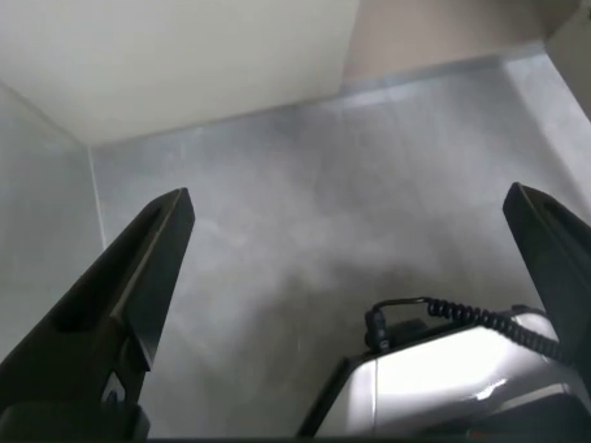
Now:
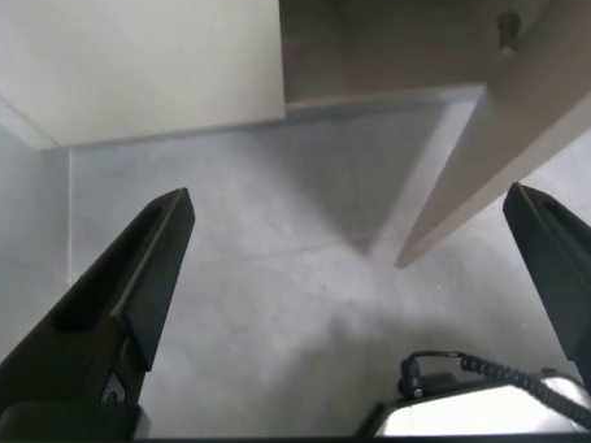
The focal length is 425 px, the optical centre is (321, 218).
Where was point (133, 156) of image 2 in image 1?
[161, 147]
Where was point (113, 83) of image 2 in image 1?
[158, 73]
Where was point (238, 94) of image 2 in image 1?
[294, 72]
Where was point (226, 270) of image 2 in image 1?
[282, 264]
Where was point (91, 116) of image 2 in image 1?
[125, 110]
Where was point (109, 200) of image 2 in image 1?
[143, 200]
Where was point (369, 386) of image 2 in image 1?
hidden
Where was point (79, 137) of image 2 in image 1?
[108, 134]
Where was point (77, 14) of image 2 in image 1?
out of view
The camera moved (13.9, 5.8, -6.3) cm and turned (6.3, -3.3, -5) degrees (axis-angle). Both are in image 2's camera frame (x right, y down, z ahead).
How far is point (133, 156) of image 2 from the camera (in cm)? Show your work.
Match in image 1: (161, 147)
Lens distortion: small
Corrected for the turn = (161, 147) rotated by (-6.3, 3.3, 5) degrees = (195, 183)
Parallax in x = 195 - 133 = 62 px
Pixels from centre = 195 - 321 = -126 px
Depth = (focal length * move right - pixels from centre * move ahead) / parallax = (425 * 13.9 - (-126) * (-6.3)) / 62 = (5907.5 - 793.8) / 62 = 5113.7 / 62 = 82.5 cm
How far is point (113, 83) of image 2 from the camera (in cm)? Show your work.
Match in image 1: (158, 73)
Lens distortion: small
Corrected for the turn = (158, 73) rotated by (-6.3, 3.3, 5) degrees = (201, 114)
Parallax in x = 201 - 113 = 88 px
Pixels from centre = 201 - 321 = -120 px
Depth = (focal length * move right - pixels from centre * move ahead) / parallax = (425 * 13.9 - (-120) * (-6.3)) / 88 = (5907.5 - 756) / 88 = 5151.5 / 88 = 58.5 cm
